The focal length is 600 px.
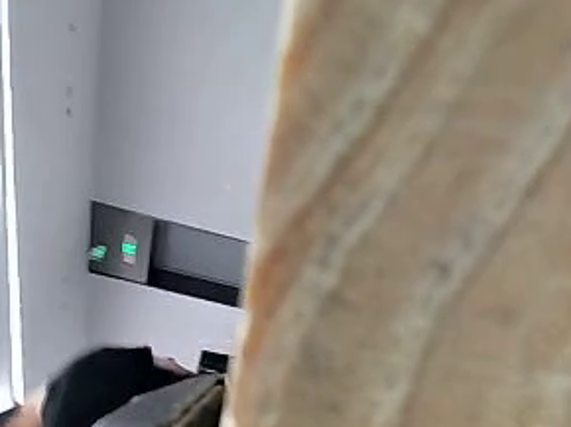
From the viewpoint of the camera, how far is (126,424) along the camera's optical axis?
0.067 metres

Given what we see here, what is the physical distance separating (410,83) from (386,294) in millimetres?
20

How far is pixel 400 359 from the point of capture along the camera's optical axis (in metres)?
0.055

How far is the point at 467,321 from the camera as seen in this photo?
2.15 inches

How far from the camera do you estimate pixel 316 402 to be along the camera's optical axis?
5.5 centimetres

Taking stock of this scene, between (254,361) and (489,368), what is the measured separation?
0.074 feet

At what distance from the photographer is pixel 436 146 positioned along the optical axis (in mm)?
58

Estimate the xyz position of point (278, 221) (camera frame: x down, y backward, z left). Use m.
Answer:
(0.001, -0.060, 0.001)

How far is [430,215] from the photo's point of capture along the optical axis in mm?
57

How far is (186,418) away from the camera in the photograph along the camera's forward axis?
0.220 ft

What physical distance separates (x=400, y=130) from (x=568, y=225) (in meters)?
0.018

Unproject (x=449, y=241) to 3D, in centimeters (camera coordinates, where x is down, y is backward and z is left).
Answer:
(0.3, -5.6, -1.6)

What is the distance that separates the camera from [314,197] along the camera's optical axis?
0.194 feet

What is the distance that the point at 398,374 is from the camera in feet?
0.179

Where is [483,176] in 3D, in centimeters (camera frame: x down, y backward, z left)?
(-0.4, -5.7, -1.9)
